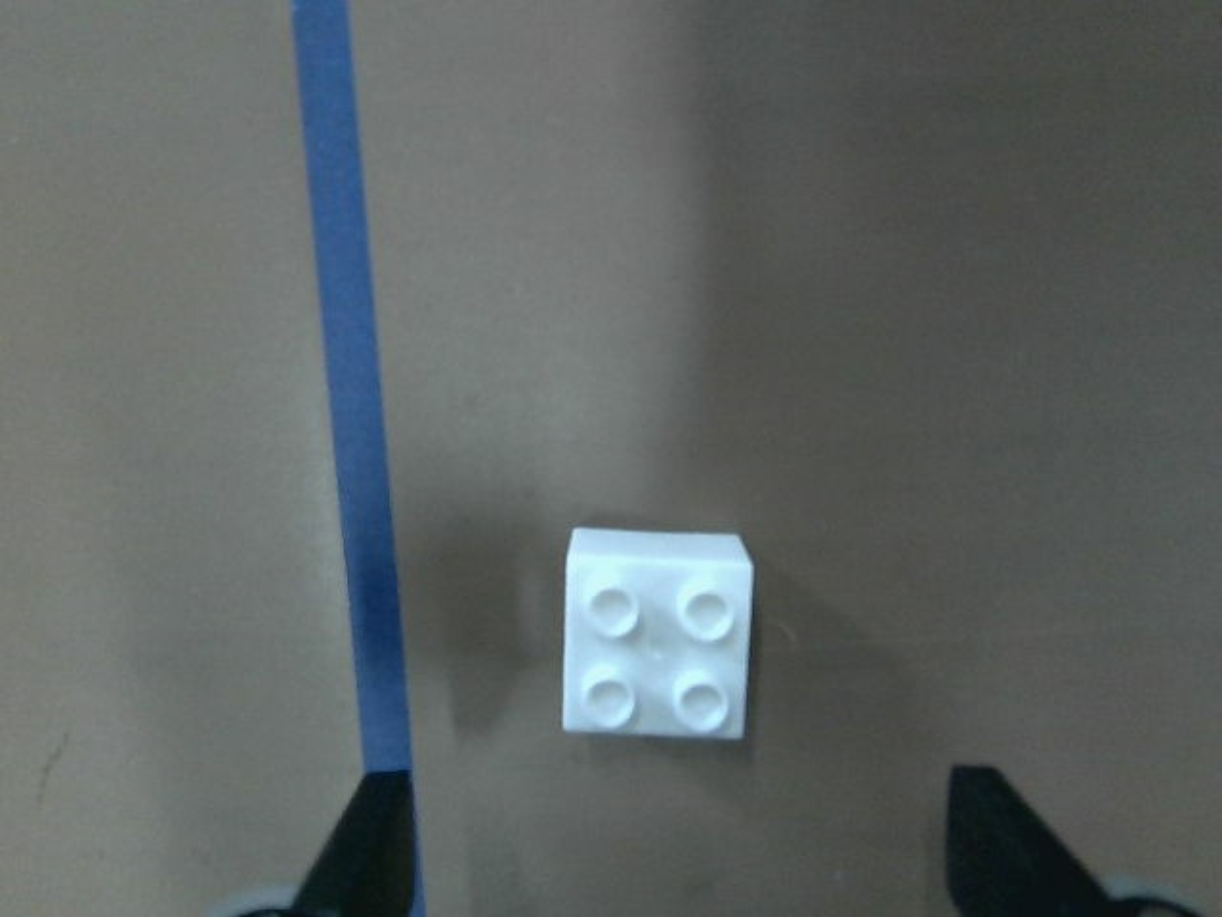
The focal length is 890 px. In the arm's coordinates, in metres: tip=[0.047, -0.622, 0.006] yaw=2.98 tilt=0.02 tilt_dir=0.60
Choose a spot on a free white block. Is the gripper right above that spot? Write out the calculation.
Free white block: at (655, 600)
Going straight down, the gripper lands at: (679, 737)
Error right in the picture: about -0.004 m
Error up in the picture: about 0.034 m
Picture right, in the arm's axes = (cos(yaw), sin(yaw)) = (cos(2.98), sin(2.98)) = (-0.987, 0.161)
Picture up, in the arm's axes = (-sin(yaw), cos(yaw)) = (-0.161, -0.987)
Move = error right * picture right + error up * picture up = -0.004 * (-0.987, 0.161) + 0.034 * (-0.161, -0.987) = (-0.002, -0.034) m
Target = tip + move = (0.047, -0.622) + (-0.002, -0.034) = (0.045, -0.656) m
Distance to move = sqrt((-0.002)^2 + (-0.034)^2) = 0.034 m
Lined up (within 0.02 m)? 0.034 >= 0.02, so no
